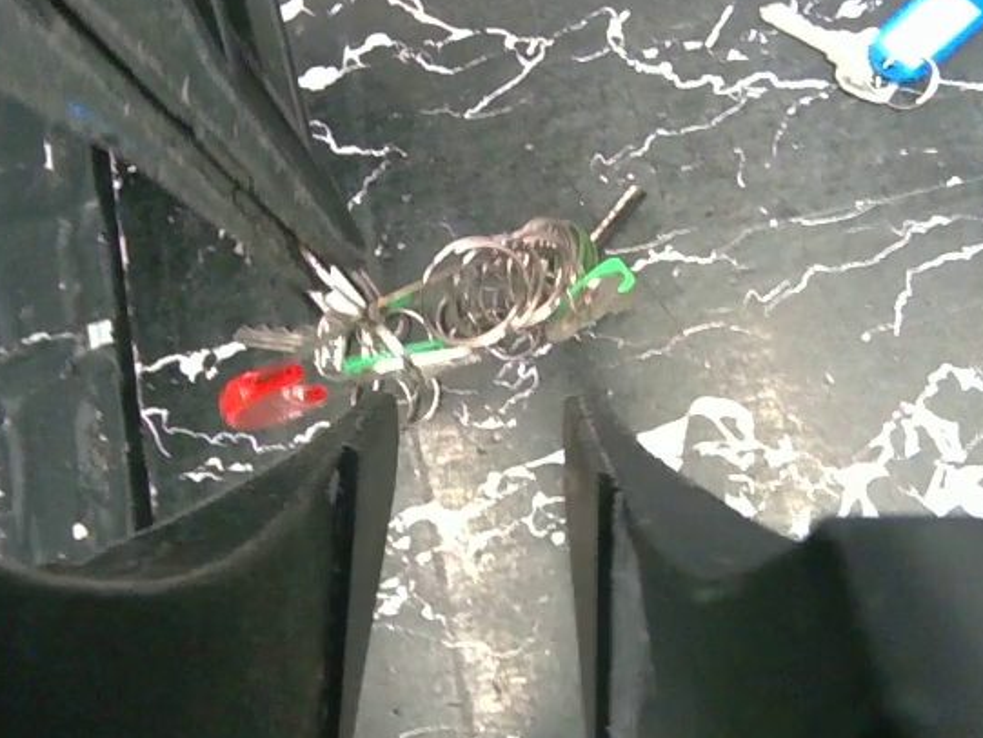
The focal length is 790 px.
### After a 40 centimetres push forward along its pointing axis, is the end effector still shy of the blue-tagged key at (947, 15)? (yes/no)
no

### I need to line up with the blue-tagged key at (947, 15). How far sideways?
Roughly 15.3 centimetres to the right for the blue-tagged key at (947, 15).

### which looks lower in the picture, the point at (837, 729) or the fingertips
The point at (837, 729) is lower in the picture.

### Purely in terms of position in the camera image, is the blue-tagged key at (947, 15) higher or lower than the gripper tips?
The blue-tagged key at (947, 15) is higher in the camera image.

